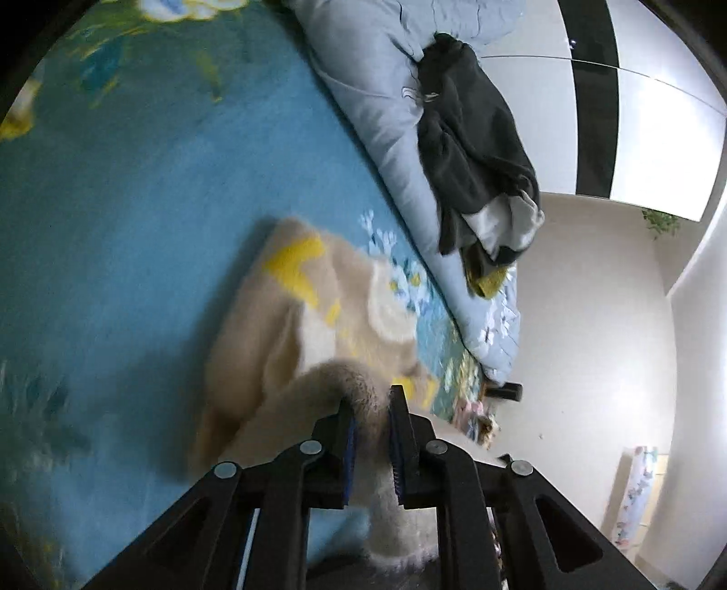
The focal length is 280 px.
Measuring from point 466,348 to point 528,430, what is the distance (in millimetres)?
1572

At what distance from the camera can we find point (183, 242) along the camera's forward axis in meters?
0.139

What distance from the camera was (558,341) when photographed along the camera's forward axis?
6.305 ft

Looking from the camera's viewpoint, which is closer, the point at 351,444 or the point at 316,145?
the point at 351,444

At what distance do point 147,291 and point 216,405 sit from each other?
8.0cm

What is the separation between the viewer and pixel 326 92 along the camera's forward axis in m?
0.203

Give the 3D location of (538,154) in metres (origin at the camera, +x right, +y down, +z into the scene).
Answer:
(1.006, -0.973, 1.211)

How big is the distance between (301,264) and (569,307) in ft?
8.300

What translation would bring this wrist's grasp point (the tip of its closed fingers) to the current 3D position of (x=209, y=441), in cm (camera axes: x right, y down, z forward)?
(-10.0, 4.3, 1.3)

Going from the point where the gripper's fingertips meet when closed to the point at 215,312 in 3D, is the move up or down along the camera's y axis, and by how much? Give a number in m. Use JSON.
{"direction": "up", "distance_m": 0.039}

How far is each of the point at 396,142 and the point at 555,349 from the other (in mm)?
2285

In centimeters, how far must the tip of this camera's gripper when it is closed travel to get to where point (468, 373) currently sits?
87.3

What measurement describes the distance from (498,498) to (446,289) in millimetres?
468

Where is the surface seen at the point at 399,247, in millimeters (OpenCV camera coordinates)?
(41, -96, 363)

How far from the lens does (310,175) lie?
0.712ft

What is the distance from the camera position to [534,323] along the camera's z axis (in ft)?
6.776

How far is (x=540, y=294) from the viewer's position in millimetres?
2121

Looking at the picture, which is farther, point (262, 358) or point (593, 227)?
point (593, 227)

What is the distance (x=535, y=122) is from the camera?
3.323 feet

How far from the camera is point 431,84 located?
24.5cm

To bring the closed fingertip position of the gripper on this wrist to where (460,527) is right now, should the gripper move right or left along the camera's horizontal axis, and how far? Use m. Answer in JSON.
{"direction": "right", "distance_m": 0.020}

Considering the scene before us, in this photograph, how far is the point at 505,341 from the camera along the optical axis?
3.758ft

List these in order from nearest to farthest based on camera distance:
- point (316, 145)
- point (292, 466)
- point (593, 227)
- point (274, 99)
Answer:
point (292, 466) < point (274, 99) < point (316, 145) < point (593, 227)

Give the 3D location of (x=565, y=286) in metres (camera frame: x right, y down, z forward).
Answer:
(1.766, -0.291, 2.035)

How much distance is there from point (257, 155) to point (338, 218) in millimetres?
106

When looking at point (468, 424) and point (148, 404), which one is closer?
point (148, 404)

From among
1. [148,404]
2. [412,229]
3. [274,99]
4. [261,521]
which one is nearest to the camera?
[261,521]
